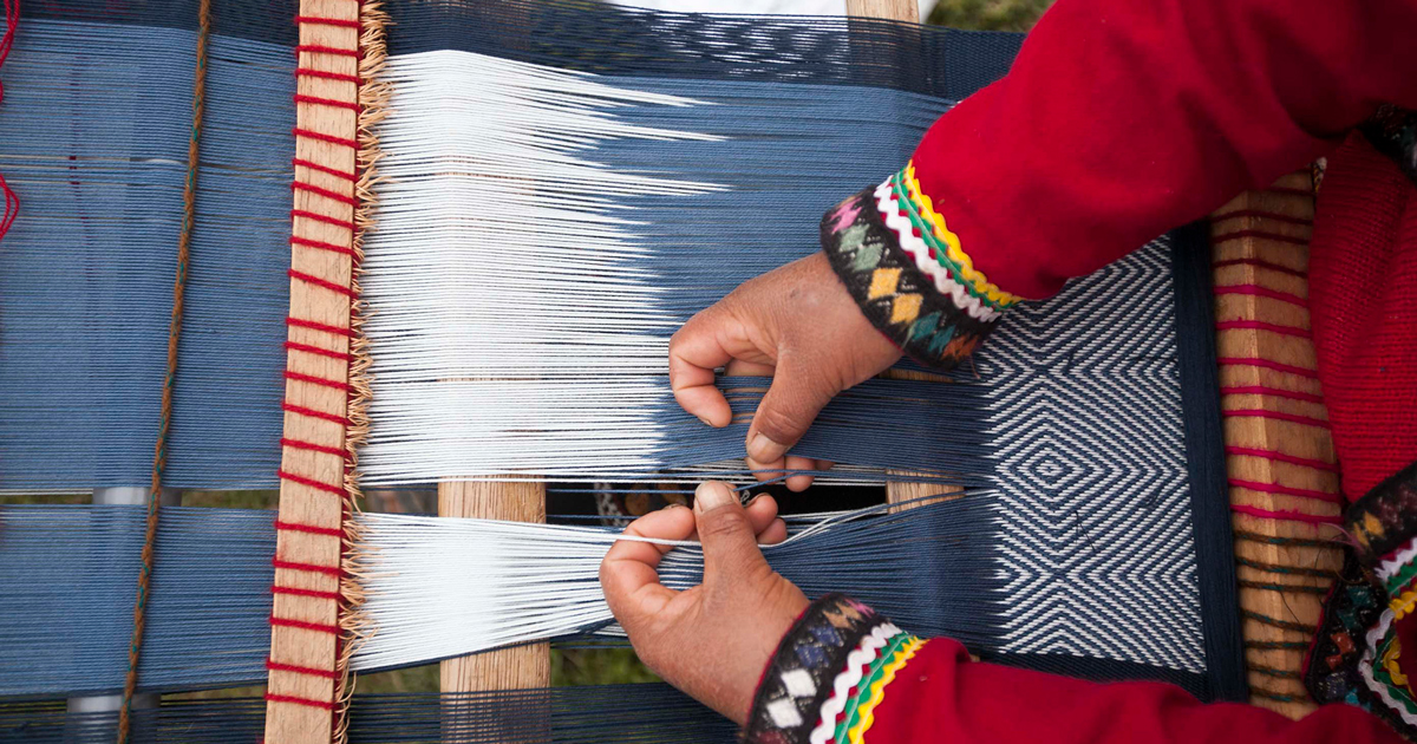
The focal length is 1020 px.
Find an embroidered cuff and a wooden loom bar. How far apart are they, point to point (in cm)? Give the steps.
Embroidered cuff: at (912, 272), depth ≈ 50.9 cm
Wooden loom bar: at (1261, 439), depth ≈ 56.7 cm
Difference in the image plane ≈ 22.4 cm
Depth difference = 56.7 - 50.9 = 5.8 cm
Distance = √(difference in the image plane² + depth difference²) = √(22.4² + 5.8²) = 23.1 cm
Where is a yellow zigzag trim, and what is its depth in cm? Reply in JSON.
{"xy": [952, 241], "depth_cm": 50.0}
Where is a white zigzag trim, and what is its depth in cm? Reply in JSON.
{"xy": [924, 258], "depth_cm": 50.5}
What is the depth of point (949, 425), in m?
0.572
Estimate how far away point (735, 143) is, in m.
0.608
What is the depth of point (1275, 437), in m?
0.568
